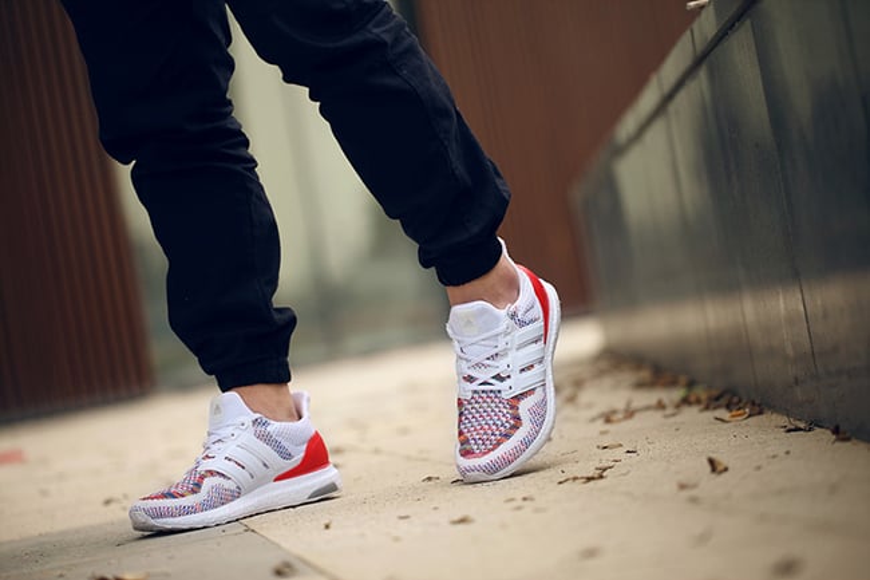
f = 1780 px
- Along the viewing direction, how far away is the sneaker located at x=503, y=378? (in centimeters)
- 227.4 cm
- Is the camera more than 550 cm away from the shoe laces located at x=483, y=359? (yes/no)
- No
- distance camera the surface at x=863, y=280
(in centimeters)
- 196.8 cm
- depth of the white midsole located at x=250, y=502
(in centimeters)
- 232.4 cm
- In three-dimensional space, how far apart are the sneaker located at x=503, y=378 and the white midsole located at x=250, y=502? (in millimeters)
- 370 mm
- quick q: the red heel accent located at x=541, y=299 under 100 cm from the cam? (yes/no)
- No
